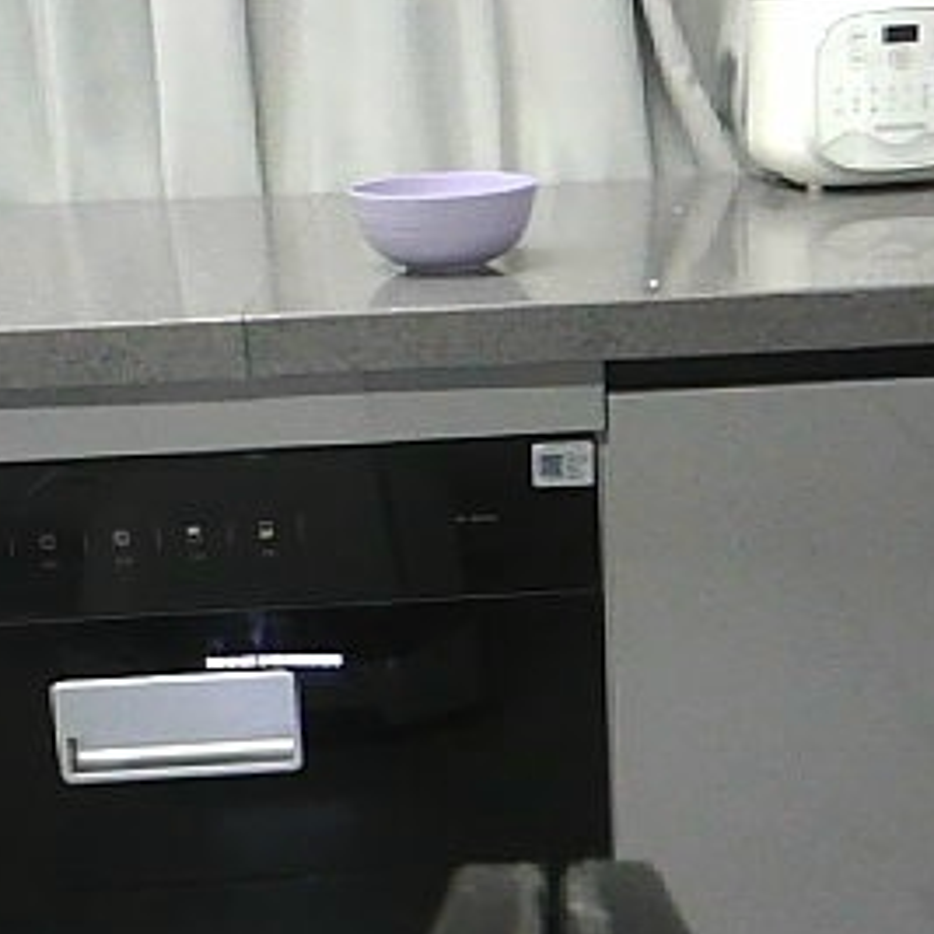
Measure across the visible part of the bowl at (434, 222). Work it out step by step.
Real size ≈ 11.4 cm
Edges: (358, 222), (526, 222)
Size in pixels = 526 - 358 = 168 px
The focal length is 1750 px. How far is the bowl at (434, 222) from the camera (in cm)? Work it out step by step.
Distance from the camera = focal length * real size / size in pixels = 1750 * 11.4 / 168 = 118.8 cm
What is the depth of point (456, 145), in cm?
170.6
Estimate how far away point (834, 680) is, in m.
1.201
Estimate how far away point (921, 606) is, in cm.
118.4
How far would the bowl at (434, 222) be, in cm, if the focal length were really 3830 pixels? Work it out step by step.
Distance from the camera = focal length * real size / size in pixels = 3830 * 11.4 / 168 = 259.9 cm
